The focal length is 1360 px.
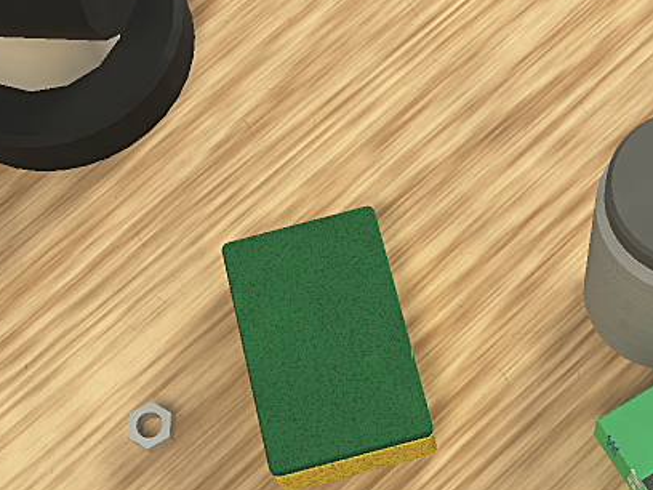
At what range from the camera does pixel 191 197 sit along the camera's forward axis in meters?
0.680

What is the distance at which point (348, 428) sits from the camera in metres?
0.586

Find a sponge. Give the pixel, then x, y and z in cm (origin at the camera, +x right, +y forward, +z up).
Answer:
[327,349], at (0.0, 60.0, -4.6)

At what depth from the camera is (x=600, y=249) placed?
1.791 feet

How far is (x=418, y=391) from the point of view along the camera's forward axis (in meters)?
0.588

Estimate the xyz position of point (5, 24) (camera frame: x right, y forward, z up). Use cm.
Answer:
(-13.8, 59.3, 9.5)

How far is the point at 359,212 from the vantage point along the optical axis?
624 mm

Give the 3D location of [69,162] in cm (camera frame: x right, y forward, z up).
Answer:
(-12.8, 68.4, 4.1)

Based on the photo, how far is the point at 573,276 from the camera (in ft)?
2.098

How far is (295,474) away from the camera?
0.590 metres

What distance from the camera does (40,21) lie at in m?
0.585

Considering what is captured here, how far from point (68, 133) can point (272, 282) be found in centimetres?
13.2

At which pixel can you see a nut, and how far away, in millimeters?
(144, 417), 633 millimeters
